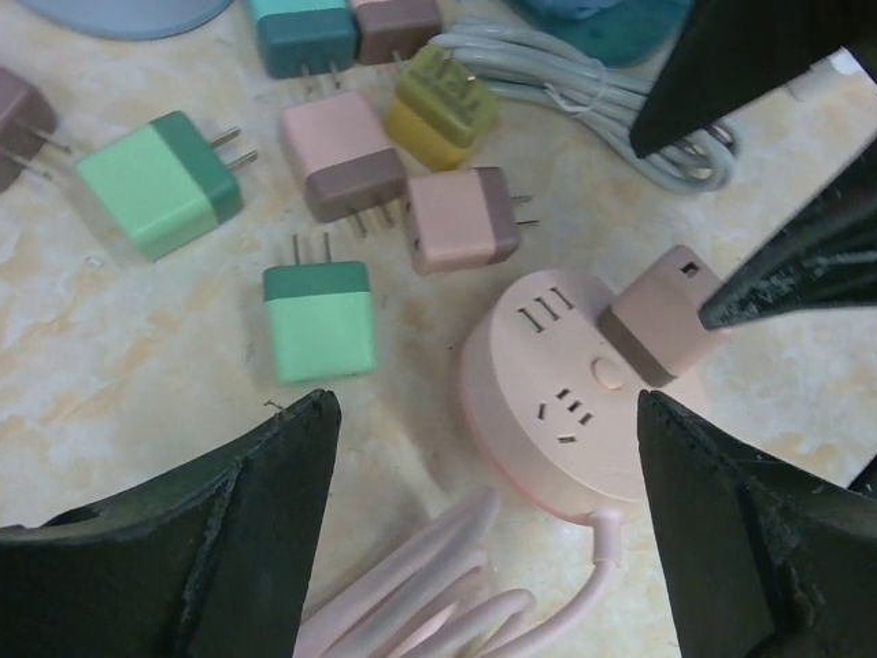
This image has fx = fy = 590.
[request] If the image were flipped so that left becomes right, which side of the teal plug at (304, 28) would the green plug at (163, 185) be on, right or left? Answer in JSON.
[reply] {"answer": "right"}
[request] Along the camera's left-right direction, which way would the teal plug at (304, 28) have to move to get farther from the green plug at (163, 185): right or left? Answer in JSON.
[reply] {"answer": "right"}
